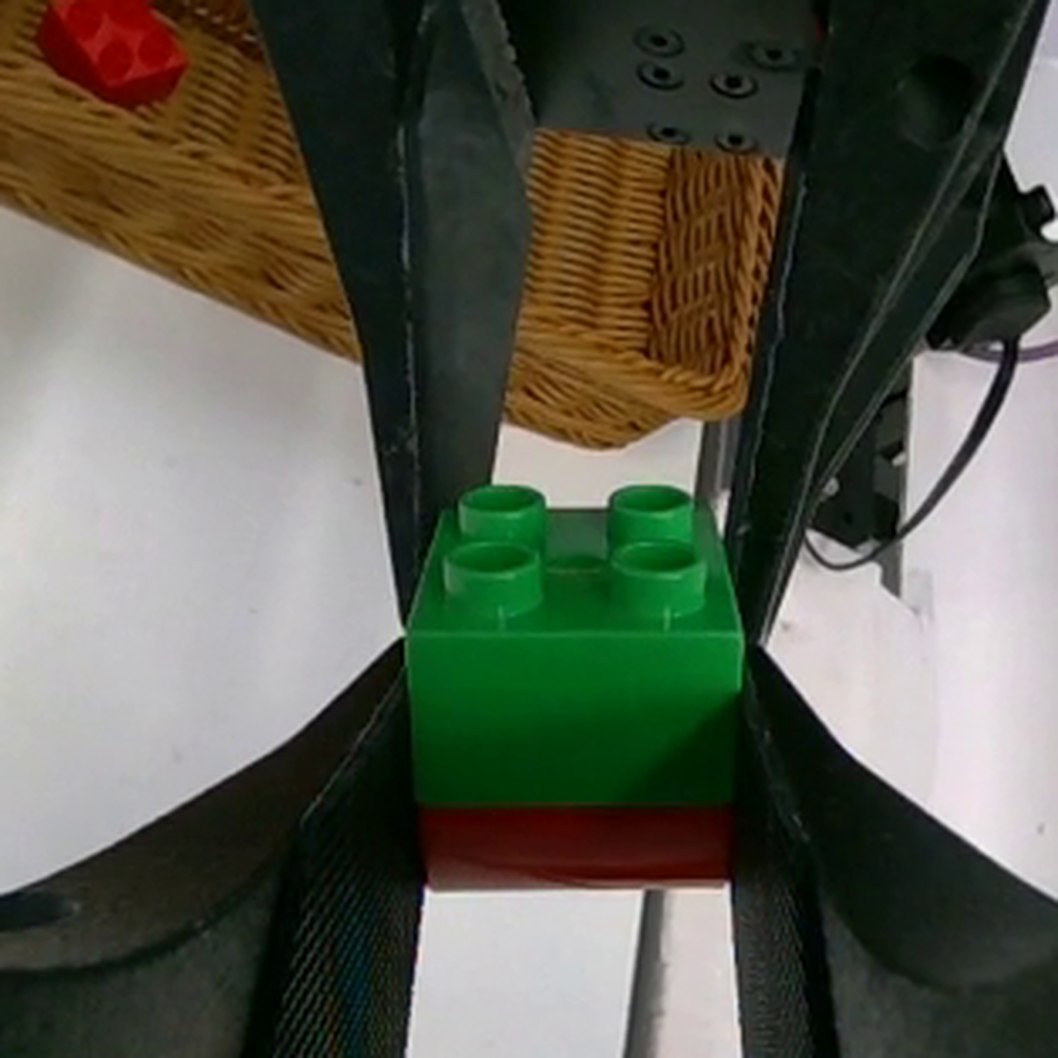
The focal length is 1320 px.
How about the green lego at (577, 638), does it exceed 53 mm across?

No.

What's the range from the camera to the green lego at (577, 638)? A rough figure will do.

12 cm.

